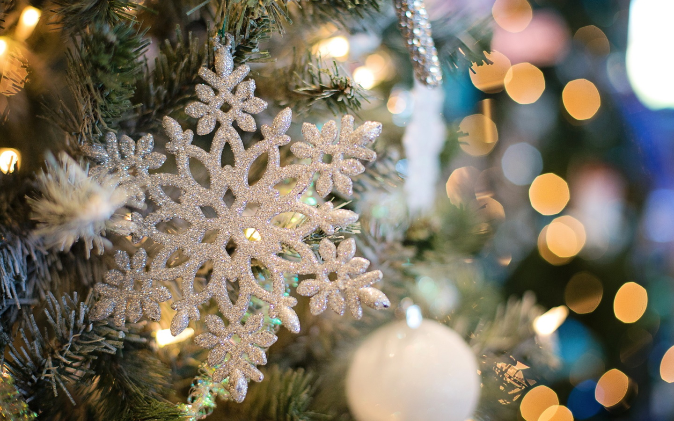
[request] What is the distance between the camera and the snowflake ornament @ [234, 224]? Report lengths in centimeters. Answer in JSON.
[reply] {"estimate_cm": 16.5}
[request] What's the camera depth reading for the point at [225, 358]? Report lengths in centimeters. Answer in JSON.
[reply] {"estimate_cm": 15.8}
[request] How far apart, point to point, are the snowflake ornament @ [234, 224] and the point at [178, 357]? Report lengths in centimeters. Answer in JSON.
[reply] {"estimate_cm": 6.8}
